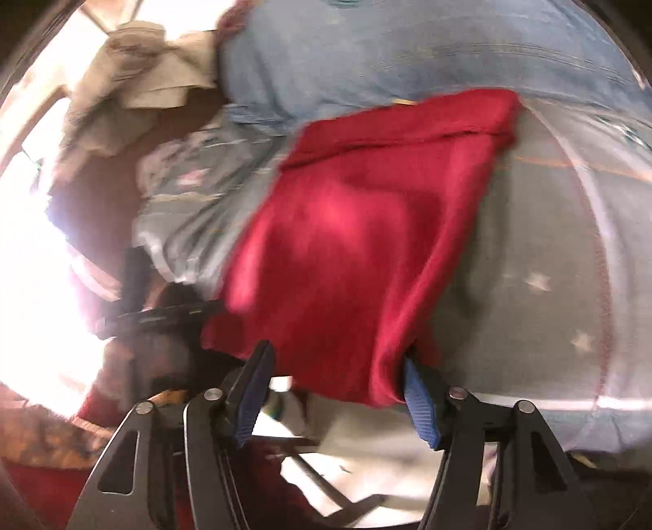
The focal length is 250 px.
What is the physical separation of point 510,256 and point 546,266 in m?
0.030

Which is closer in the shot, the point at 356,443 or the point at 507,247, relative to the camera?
the point at 507,247

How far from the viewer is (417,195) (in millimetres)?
216

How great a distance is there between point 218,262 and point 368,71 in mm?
487

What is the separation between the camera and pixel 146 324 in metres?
0.216

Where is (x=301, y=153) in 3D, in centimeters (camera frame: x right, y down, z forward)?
(-5.0, -21.8, 40.0)

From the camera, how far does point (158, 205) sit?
50.2cm

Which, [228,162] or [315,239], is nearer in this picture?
[315,239]

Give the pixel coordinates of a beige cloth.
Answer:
(142, 69)

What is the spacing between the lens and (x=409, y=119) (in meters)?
0.287

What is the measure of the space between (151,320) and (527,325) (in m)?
0.331

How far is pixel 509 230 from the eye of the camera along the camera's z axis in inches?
6.20

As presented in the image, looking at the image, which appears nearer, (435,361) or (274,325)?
(435,361)

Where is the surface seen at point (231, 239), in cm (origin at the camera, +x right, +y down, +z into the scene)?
(-17.1, -6.7, 41.0)

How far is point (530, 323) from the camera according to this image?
120 mm

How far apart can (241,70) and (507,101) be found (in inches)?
27.50

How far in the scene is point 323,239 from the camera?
26.1 centimetres

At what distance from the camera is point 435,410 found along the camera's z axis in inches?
2.72
